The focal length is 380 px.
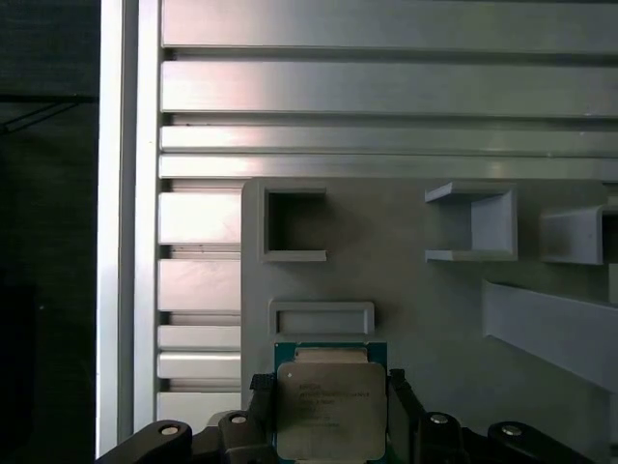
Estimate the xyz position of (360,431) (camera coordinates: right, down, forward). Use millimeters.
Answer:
(20, 75, 146)

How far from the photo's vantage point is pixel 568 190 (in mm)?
226

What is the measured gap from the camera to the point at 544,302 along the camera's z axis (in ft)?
0.558

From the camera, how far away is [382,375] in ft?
0.488

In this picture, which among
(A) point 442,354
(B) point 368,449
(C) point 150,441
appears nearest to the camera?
(C) point 150,441

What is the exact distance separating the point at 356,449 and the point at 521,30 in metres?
0.252

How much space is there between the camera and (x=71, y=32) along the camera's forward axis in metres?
1.113

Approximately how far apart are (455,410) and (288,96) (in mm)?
211

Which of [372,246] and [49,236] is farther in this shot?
[49,236]

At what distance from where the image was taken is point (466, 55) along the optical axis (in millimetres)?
234

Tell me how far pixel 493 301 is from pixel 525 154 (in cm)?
9.3

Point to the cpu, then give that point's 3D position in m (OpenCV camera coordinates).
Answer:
(330,411), at (0.009, 0.067, 0.146)

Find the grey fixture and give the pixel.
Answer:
[425, 301]

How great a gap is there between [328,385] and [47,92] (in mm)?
1316

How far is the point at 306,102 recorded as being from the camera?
0.231 meters

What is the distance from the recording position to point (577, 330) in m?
0.150

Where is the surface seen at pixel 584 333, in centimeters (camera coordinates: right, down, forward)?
(10.7, 3.8, 14.6)

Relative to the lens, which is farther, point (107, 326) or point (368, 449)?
point (107, 326)

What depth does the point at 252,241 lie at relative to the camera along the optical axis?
223mm
